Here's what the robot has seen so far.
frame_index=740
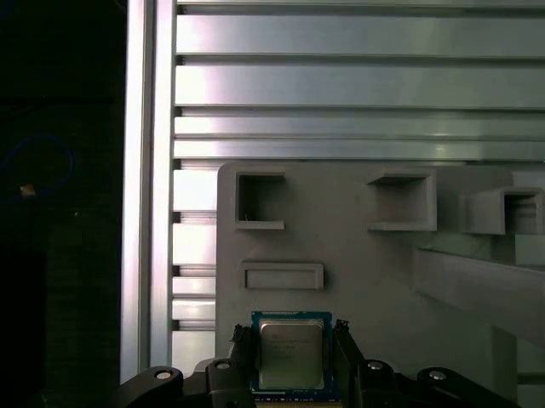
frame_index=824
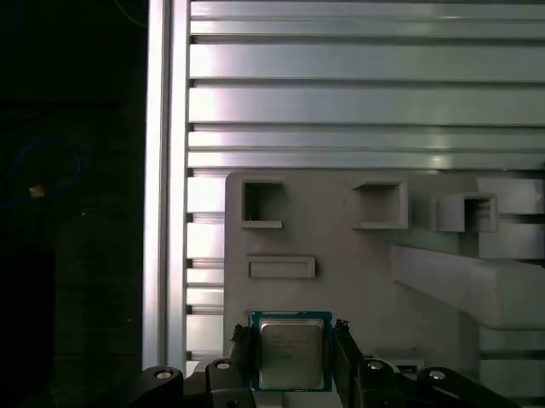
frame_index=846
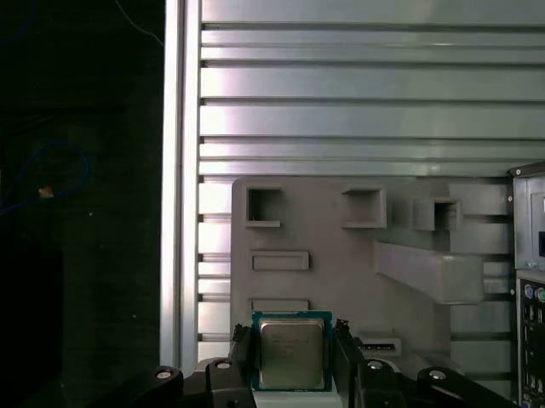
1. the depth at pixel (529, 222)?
That's 32.9 centimeters.
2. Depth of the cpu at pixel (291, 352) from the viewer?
That's 15.0 centimeters.
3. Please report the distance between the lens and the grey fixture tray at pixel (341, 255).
It's roughly 33.3 centimeters from the lens.
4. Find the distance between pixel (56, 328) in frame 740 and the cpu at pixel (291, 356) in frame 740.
My estimate is 121.8 centimeters.
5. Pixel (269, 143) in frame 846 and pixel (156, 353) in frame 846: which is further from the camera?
Pixel (156, 353) in frame 846 lies farther out.
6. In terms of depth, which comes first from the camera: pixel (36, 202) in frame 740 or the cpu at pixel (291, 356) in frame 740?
the cpu at pixel (291, 356) in frame 740
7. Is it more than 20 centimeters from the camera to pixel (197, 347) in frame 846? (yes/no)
yes
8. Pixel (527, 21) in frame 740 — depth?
Roughly 25.8 centimeters.
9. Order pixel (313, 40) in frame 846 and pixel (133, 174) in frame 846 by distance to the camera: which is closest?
It's pixel (313, 40) in frame 846.
